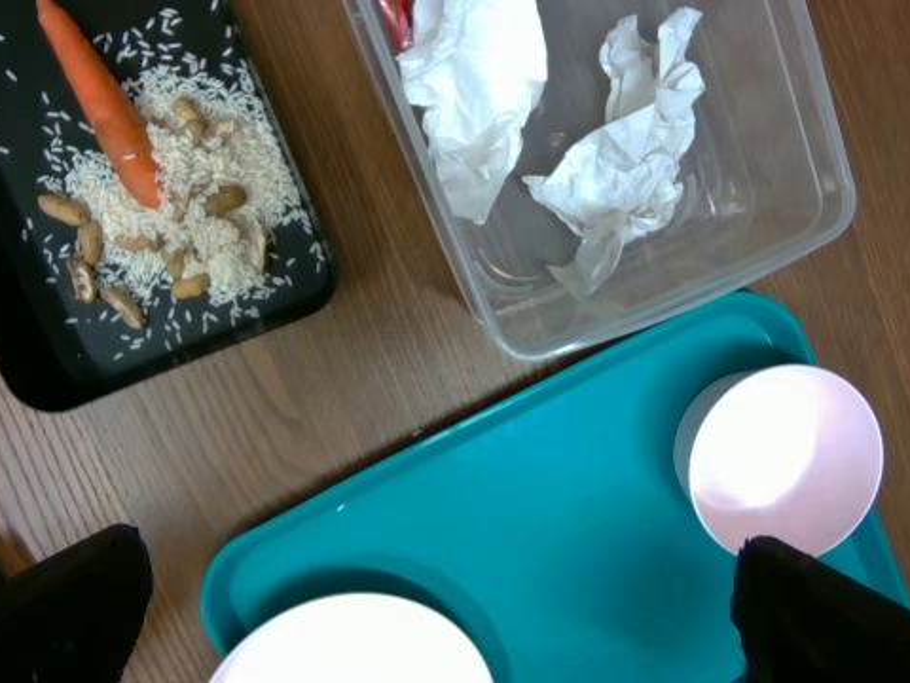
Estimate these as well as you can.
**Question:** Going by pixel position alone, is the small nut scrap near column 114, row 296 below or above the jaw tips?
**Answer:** In the image, the small nut scrap near column 114, row 296 is above the jaw tips.

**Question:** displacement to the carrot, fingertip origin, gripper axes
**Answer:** Roughly 17.0 cm to the left, 3.4 cm up and 26.6 cm forward.

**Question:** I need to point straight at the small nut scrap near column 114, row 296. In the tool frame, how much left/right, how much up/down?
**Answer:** In the gripper's own frame, pointing the fingers straight at the small nut scrap near column 114, row 296 calls for a shift of 18.9 cm to the left and 5.8 cm down.

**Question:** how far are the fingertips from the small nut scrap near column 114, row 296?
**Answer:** approx 32.3 cm

